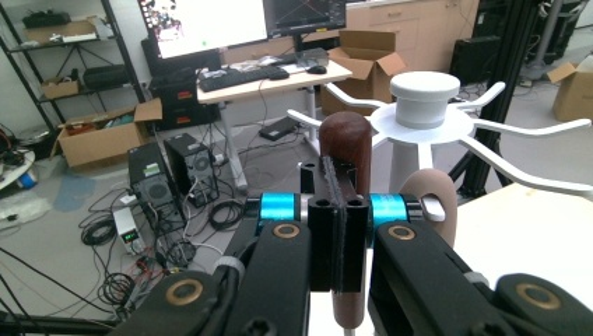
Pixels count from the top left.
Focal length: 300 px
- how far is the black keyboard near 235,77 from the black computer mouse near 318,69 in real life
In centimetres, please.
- ~44.5 centimeters.
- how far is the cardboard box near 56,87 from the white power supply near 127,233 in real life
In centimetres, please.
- ~164.7 centimeters.
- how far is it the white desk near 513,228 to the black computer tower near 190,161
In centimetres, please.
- ~141.9 centimeters.
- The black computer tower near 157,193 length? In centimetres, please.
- ~50.8 centimeters.
